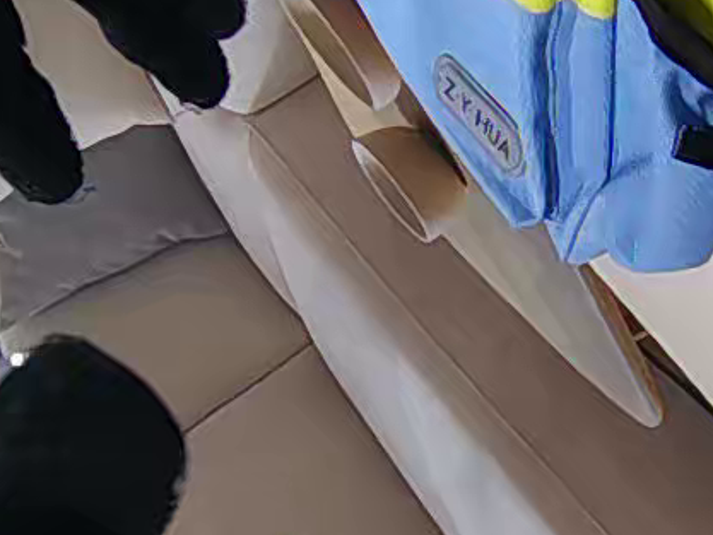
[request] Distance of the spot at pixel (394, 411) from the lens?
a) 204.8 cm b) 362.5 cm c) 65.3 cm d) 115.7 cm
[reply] c)
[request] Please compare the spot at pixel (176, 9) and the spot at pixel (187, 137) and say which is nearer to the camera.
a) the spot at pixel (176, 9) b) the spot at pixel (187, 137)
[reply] a)
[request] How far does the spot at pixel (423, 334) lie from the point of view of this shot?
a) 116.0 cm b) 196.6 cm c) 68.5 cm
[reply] c)
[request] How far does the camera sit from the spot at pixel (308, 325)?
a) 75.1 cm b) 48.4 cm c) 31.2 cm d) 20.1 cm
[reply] a)
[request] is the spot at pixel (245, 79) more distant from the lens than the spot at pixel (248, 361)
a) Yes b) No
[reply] a)
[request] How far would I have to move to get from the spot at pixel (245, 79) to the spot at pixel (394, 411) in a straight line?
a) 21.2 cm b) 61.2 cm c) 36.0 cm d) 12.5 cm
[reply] c)
